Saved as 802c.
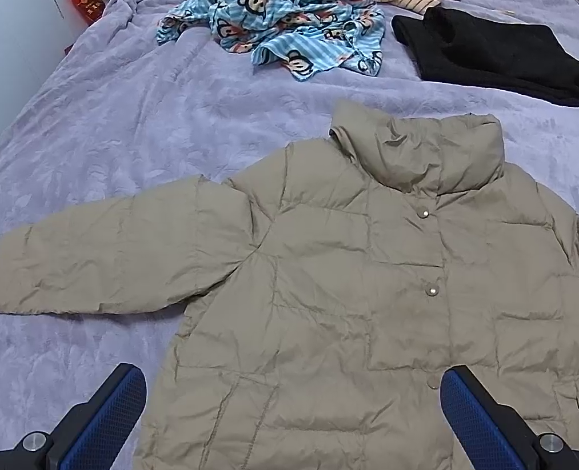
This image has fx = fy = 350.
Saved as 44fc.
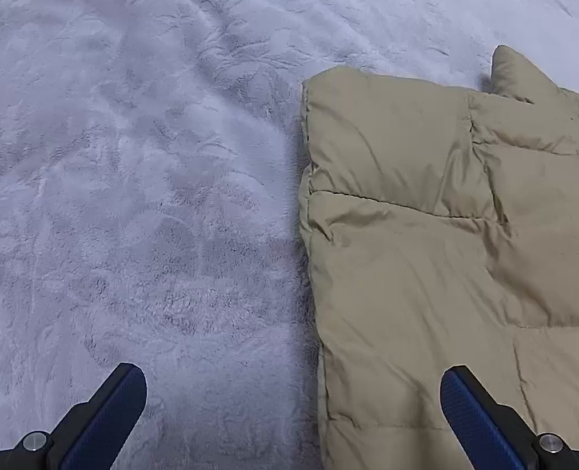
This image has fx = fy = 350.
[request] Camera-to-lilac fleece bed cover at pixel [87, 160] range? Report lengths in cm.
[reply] Approximately 21.7 cm
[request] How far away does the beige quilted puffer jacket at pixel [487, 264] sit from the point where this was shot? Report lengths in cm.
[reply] Approximately 17.5 cm
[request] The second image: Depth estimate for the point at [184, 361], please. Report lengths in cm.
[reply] Approximately 17.4 cm
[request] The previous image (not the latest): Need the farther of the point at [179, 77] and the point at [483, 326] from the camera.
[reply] The point at [179, 77]
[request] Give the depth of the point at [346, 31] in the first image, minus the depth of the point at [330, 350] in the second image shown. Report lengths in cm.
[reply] 45.2 cm
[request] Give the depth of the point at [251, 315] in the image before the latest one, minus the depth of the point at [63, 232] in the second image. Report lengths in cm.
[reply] 14.5 cm
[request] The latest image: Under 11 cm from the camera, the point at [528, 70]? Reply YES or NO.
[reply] NO
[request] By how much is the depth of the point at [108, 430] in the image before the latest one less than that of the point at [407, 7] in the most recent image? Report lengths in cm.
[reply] 21.9 cm
